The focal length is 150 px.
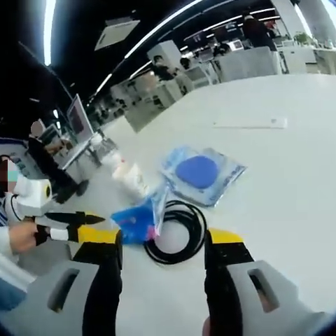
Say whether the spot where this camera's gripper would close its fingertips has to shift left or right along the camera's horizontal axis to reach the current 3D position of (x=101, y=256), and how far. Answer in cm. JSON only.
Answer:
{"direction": "left", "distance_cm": 4.0}

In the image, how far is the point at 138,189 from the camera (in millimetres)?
341

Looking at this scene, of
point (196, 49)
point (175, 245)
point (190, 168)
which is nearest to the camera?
point (175, 245)

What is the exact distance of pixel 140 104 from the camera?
15.056ft

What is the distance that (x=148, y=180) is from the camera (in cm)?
40.7

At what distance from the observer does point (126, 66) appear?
3.96 metres

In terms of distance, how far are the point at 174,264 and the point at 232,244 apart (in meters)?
0.15

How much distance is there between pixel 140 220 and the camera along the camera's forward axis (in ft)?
0.86

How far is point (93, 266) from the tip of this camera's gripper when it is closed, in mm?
87

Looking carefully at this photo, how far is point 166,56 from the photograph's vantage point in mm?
3641

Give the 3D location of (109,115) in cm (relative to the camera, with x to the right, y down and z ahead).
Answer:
(-202.6, -184.1, 464.3)

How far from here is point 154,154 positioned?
51.0 centimetres

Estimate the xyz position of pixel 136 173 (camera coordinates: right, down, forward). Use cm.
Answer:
(-7.1, 1.4, 33.3)

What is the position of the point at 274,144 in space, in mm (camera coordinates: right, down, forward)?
(237, -49, 262)

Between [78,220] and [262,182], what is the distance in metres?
0.37

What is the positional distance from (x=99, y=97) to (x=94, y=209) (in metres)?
5.12

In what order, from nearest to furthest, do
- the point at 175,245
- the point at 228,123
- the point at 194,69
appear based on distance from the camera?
the point at 175,245, the point at 228,123, the point at 194,69

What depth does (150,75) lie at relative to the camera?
13.603 ft

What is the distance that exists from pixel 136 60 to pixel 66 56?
8.003 ft

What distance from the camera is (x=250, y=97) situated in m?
0.50

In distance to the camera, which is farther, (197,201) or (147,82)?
(147,82)

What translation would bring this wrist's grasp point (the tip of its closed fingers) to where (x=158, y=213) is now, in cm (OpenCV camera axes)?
(-1.9, 1.9, 9.3)

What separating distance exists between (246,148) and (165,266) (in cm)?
29.3

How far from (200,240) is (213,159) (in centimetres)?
17.8

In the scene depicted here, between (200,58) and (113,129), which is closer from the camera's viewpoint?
(113,129)

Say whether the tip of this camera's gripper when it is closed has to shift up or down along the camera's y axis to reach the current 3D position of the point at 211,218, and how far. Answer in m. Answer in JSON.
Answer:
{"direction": "down", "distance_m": 0.033}
